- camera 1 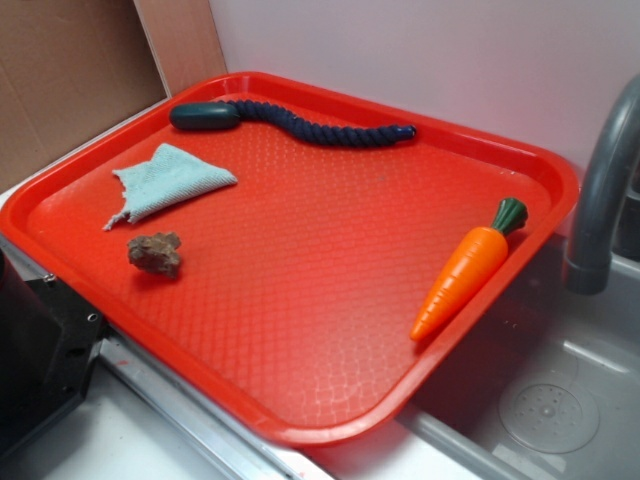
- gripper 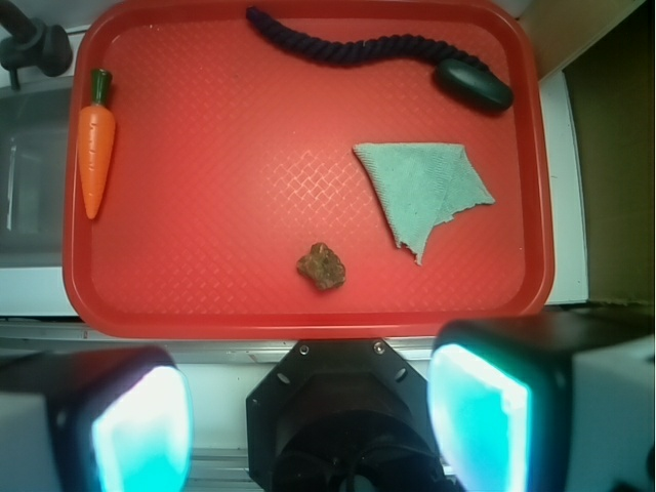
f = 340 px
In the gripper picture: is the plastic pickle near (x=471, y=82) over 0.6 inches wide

Yes

